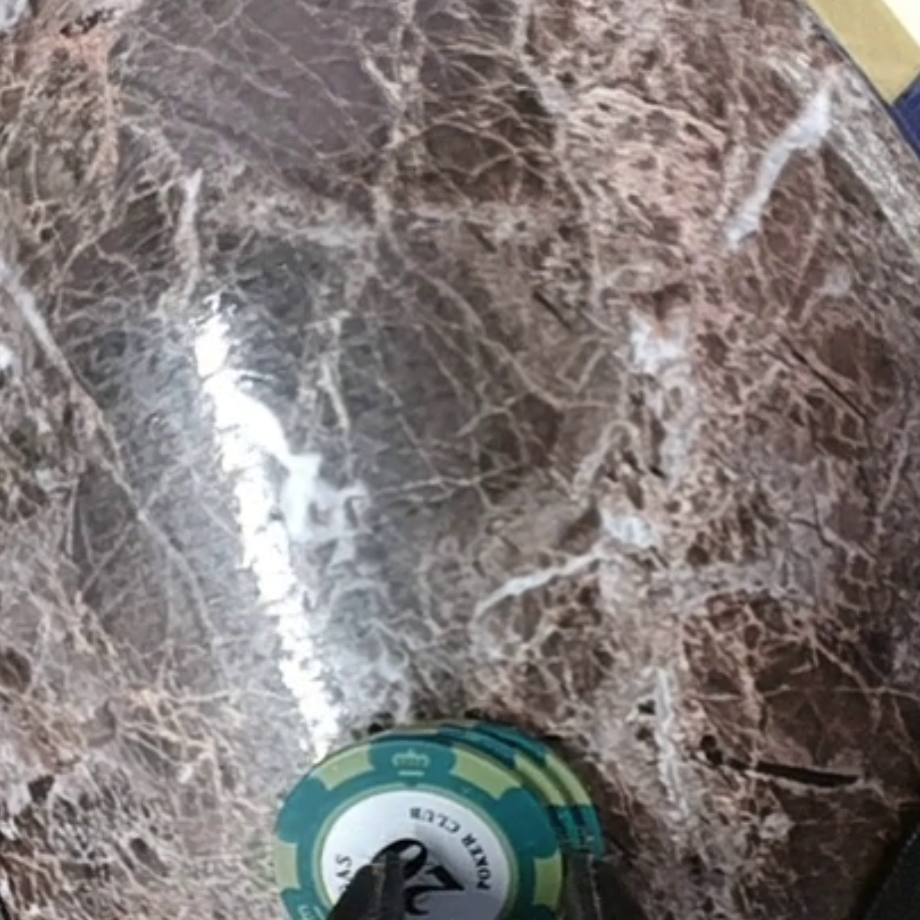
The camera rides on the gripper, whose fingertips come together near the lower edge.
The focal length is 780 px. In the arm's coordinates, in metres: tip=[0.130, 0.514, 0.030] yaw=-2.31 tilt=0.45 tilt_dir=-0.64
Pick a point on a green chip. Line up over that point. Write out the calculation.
Green chip: pixel (425, 796)
Where the gripper would land: (486, 896)
Gap right in the picture ≈ -0.007 m
Gap up in the picture ≈ 0.017 m
Picture right, in the arm's axes = (cos(yaw), sin(yaw)) = (cos(-2.31), sin(-2.31)) = (-0.674, -0.739)
Picture up, in the arm's axes = (-sin(yaw), cos(yaw)) = (0.739, -0.674)
Move = gap right × picture right + gap up × picture up = -0.007 × (-0.674, -0.739) + 0.017 × (0.739, -0.674) = (0.017, -0.006) m
Target = tip + move = (0.130, 0.514) + (0.017, -0.006) = (0.147, 0.508) m
Length of the move = √(0.017² + (-0.006)²) = 0.018 m
Already lined up (within 0.02 m)? 0.018 < 0.02, so yes
